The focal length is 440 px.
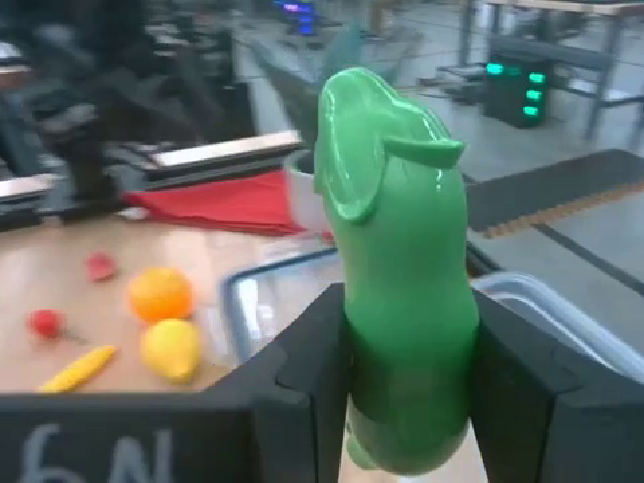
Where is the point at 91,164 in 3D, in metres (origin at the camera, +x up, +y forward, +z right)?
(0.099, 0.588, -0.294)

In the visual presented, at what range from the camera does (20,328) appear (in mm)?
436

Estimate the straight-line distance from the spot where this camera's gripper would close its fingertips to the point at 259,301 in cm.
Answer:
33.0

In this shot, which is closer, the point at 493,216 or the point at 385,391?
the point at 385,391

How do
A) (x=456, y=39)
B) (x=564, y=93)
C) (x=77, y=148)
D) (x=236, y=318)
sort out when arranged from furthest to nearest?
(x=456, y=39), (x=564, y=93), (x=77, y=148), (x=236, y=318)

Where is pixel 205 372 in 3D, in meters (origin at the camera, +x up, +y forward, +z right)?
(-0.106, 0.364, -0.093)

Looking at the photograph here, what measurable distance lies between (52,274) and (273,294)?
0.259 m

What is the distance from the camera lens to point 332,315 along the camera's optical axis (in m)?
0.085

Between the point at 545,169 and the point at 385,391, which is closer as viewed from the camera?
the point at 385,391

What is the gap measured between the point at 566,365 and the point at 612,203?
2.492 meters

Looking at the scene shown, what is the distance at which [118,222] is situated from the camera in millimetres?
598

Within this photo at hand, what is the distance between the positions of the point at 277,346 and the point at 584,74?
137.19 inches

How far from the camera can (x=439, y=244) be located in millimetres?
80

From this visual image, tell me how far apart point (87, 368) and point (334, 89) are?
14.44 inches

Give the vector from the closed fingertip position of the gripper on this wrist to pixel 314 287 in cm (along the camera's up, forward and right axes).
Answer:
(-2.8, 32.9, -2.7)

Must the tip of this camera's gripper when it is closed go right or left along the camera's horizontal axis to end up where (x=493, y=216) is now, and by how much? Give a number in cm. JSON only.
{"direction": "right", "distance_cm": 81.9}

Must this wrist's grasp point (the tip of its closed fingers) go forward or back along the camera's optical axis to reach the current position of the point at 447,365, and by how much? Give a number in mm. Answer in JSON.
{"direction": "back", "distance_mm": 23}

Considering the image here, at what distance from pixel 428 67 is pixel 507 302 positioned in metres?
4.188

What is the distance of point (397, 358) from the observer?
0.084 meters

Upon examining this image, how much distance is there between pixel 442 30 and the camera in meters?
4.265

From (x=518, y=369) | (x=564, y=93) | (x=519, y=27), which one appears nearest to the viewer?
(x=518, y=369)

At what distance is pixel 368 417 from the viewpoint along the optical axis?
0.094m

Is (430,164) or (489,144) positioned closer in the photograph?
(430,164)

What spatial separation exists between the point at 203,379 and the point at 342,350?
0.307 m

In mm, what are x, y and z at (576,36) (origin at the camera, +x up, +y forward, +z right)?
(1434, 2868, 1779)

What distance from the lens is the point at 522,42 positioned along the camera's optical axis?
9.557 feet

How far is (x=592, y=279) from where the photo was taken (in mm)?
1626
